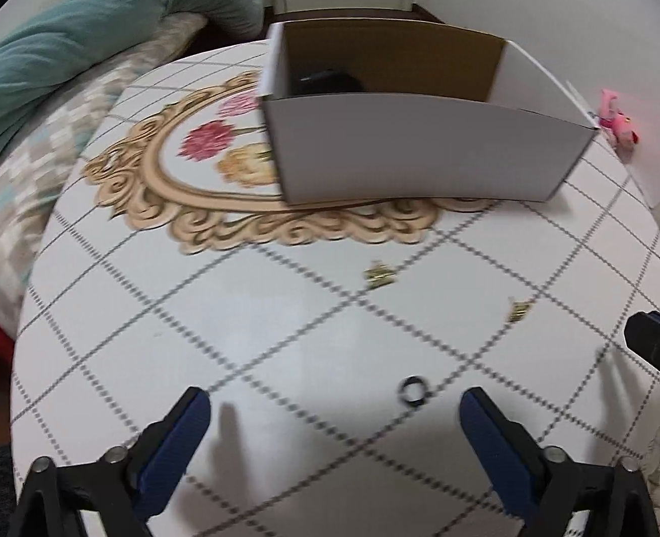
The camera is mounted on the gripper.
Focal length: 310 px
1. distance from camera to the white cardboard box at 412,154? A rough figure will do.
About 14 cm.
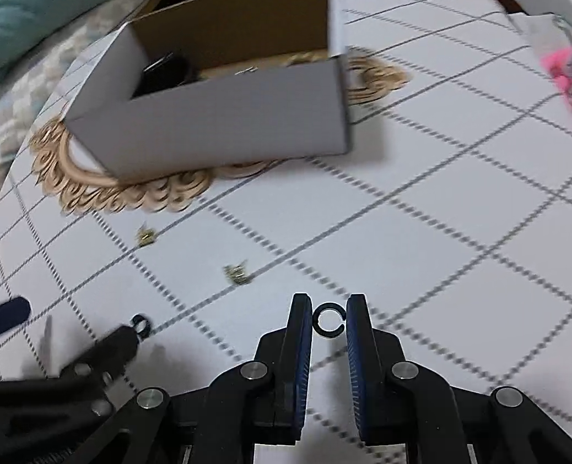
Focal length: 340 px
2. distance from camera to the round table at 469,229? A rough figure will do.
About 16 cm.
